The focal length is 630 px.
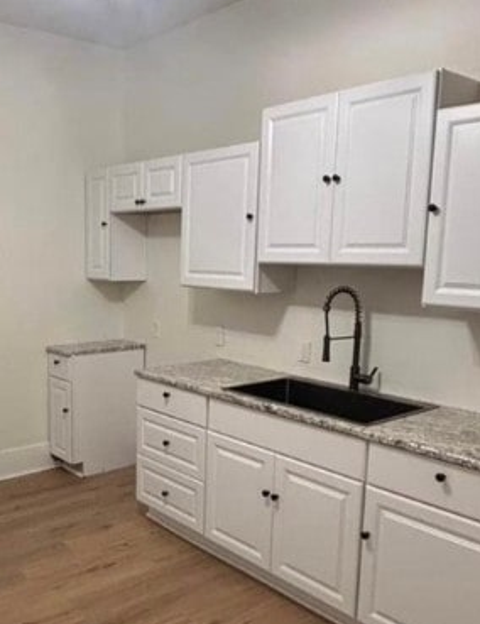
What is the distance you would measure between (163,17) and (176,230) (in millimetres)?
1300

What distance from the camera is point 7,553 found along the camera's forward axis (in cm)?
300

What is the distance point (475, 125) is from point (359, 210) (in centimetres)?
53

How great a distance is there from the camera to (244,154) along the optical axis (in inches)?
130

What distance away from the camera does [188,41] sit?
4.10m

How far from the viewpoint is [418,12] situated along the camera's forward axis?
2991 mm

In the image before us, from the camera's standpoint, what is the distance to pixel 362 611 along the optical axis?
8.05ft

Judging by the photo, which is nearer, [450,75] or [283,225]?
[450,75]

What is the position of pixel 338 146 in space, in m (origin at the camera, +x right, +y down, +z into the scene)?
(0.40, -0.70, 2.84)

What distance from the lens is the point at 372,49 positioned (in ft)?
10.4

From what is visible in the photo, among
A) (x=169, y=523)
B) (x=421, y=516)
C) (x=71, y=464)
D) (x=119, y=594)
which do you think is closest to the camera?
(x=421, y=516)

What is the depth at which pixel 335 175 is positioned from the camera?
9.39 feet

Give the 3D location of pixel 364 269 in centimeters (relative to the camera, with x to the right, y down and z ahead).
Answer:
(57, -19, 315)

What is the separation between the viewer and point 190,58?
4.09 meters

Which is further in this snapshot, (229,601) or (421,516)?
(229,601)

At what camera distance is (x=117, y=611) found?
8.43ft

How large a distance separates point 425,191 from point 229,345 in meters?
1.64

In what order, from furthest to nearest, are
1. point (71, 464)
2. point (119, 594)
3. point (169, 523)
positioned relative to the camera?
point (71, 464), point (169, 523), point (119, 594)

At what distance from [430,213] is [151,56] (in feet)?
8.62

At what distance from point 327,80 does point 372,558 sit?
229 cm

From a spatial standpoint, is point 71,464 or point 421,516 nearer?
point 421,516

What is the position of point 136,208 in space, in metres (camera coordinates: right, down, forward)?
(-0.69, -0.66, 4.06)

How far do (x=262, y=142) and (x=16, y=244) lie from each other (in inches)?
74.3
